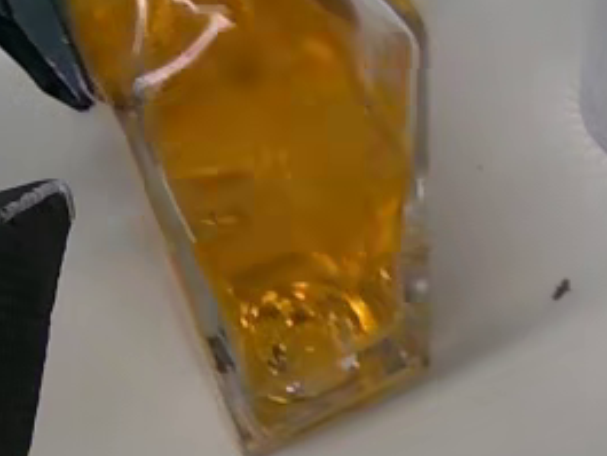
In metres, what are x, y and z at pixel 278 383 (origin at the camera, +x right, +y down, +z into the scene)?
(-0.005, 0.032, 0.193)

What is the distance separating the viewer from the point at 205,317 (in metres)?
0.178

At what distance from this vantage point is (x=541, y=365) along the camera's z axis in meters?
0.225

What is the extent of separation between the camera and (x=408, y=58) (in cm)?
14.3

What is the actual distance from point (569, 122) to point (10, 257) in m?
0.218

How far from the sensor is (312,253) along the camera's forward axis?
0.554 feet

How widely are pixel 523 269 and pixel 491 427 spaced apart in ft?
0.150

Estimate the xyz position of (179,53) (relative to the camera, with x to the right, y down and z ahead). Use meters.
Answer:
(-0.019, -0.027, 0.137)

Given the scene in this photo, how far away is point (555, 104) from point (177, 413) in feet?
0.478

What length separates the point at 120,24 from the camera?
14.1 centimetres

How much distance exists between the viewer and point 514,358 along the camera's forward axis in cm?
22.7

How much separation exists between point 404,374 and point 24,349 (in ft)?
0.465

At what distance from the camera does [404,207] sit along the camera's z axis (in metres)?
0.169

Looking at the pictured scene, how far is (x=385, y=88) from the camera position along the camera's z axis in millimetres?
147

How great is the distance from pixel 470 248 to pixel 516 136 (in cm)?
4.4

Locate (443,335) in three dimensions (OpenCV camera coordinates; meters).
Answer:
(0.035, 0.027, 0.233)

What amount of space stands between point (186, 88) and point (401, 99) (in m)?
0.036

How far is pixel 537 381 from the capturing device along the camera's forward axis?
0.731ft
